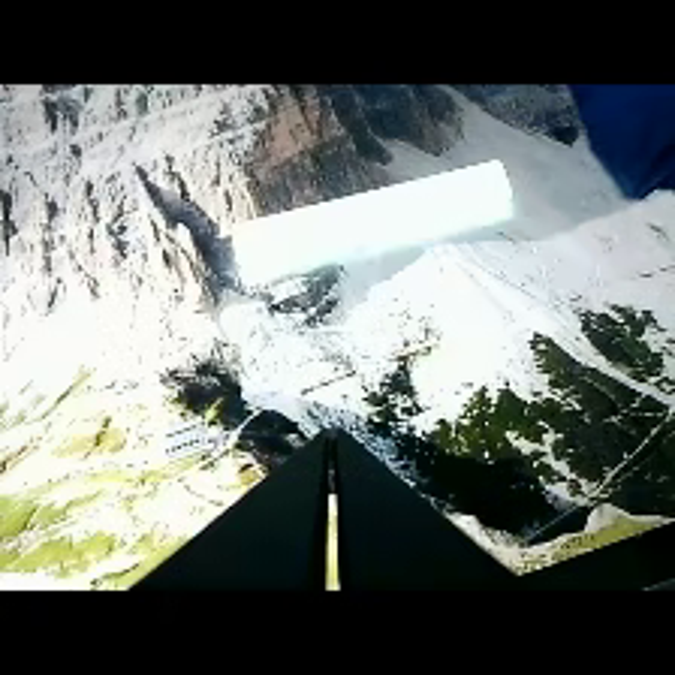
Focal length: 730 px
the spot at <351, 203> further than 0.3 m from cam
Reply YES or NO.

YES

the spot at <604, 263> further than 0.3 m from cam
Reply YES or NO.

YES

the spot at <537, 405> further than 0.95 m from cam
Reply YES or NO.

NO

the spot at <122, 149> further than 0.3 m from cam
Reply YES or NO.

YES

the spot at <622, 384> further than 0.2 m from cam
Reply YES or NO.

YES

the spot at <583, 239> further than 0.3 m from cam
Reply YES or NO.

YES

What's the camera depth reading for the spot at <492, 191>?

0.606 m

